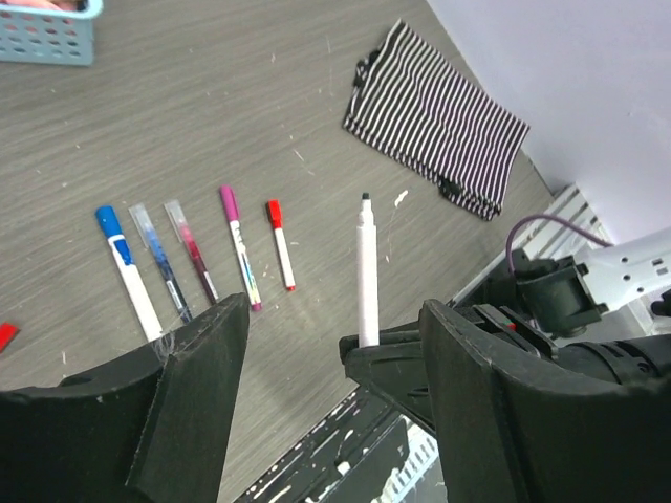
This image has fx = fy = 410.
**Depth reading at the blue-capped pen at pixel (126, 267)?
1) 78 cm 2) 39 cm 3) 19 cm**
2) 39 cm

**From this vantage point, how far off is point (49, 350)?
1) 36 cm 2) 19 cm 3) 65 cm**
1) 36 cm

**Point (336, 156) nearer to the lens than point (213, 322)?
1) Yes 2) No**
2) No

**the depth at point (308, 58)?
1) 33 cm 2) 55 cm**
2) 55 cm

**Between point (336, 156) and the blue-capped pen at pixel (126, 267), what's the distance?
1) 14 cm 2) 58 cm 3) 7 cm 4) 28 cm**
4) 28 cm

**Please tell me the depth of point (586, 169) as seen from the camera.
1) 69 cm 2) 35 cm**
1) 69 cm

